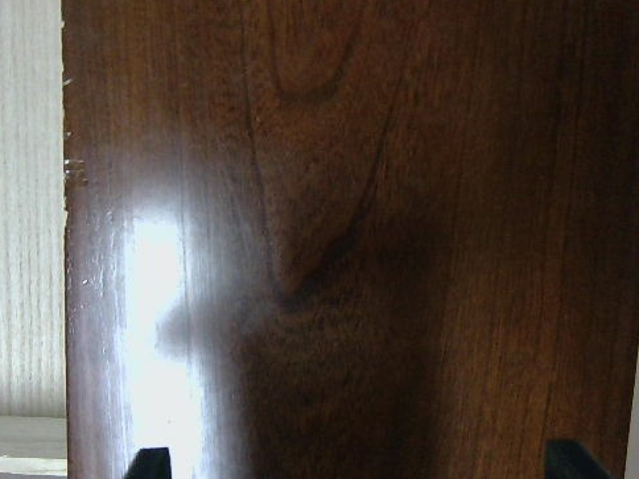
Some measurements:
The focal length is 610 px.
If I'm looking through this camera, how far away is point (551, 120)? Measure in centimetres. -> 26.7
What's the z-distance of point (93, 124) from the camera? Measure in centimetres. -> 26.4
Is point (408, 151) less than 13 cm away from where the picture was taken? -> nope
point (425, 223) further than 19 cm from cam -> yep
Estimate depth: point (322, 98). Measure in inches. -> 10.4
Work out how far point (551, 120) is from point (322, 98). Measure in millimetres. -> 100
